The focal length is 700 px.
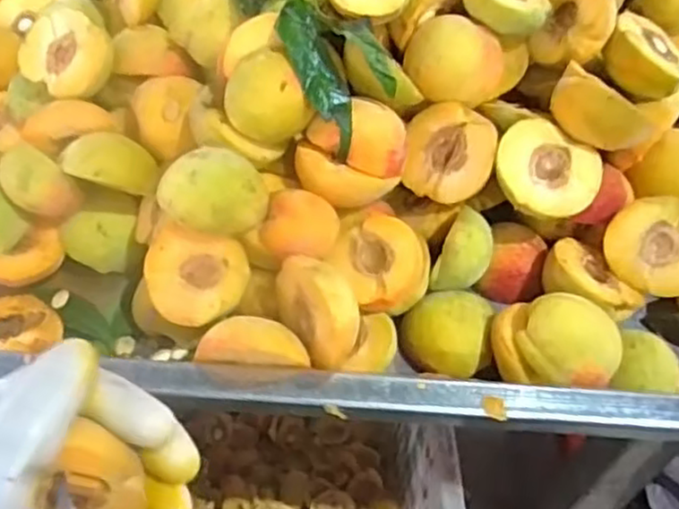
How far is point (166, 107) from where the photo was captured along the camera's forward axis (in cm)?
46.0

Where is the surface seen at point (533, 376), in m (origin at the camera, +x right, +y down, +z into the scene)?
(0.112, 0.071, 0.417)

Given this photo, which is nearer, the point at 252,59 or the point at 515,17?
the point at 252,59

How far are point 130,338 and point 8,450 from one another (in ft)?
0.63

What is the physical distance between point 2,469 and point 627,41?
1.510 feet

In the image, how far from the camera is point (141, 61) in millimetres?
479

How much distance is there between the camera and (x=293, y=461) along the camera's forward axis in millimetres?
785

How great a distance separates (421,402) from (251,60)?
0.22 meters

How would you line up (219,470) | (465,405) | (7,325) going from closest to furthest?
(465,405)
(7,325)
(219,470)

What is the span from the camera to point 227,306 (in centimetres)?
41.4

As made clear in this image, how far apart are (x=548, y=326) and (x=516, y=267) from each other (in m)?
0.08

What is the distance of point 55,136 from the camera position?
461mm

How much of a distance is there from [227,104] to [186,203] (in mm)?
76

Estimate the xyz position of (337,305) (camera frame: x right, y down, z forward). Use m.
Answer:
(-0.001, 0.028, 0.384)

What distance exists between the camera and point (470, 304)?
46.2 cm

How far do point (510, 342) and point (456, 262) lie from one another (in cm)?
6.4

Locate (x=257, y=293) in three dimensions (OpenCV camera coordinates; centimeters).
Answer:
(-5.3, 2.5, 44.5)

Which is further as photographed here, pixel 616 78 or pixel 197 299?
pixel 616 78

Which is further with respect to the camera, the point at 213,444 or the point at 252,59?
the point at 213,444

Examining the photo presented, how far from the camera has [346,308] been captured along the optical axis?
38.9 cm

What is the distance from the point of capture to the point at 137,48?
1.567ft

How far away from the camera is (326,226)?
422 millimetres

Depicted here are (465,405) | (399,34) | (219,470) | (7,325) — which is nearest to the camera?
(465,405)
